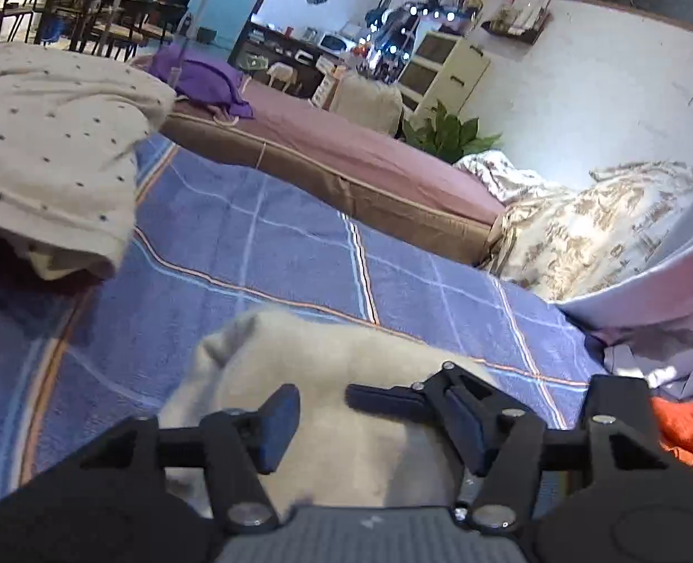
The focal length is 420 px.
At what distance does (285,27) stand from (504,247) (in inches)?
179.39

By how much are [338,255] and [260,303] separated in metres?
0.168

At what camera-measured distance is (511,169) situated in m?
1.835

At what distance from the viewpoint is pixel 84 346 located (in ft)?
0.792

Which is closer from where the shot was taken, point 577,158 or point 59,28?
point 577,158

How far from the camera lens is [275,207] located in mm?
560

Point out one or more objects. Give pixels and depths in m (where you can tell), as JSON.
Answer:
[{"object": "cream polka-dot garment", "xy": [24, 139]}, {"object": "blue plaid bedspread", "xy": [254, 245], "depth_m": 0.474}, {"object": "fuzzy cream knit", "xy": [322, 381]}]

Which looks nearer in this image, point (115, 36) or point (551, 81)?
point (551, 81)

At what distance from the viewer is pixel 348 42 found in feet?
14.263

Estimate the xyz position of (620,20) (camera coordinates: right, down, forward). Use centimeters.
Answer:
(142.1, -140.8, 152.8)

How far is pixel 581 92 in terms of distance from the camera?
1764 millimetres

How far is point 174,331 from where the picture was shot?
321 millimetres

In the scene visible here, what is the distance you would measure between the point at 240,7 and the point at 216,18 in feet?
1.056

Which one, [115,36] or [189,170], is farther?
[115,36]

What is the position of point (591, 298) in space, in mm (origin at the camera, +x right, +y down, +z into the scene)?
(506, 32, 758)

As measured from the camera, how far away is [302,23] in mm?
4461

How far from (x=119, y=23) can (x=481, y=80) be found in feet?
9.952

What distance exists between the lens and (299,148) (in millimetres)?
989
